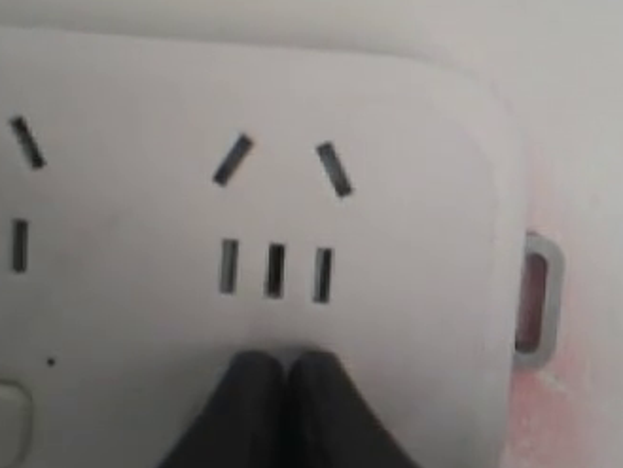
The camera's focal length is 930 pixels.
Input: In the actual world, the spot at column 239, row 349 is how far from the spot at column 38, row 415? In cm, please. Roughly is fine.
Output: 3 cm
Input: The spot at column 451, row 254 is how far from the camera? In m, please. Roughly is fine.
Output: 0.13 m
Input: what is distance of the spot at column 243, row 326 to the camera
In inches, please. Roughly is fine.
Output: 5 in
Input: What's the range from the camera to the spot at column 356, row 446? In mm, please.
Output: 92 mm
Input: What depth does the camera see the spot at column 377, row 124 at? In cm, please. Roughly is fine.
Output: 12 cm
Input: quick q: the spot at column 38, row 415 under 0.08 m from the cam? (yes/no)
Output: no
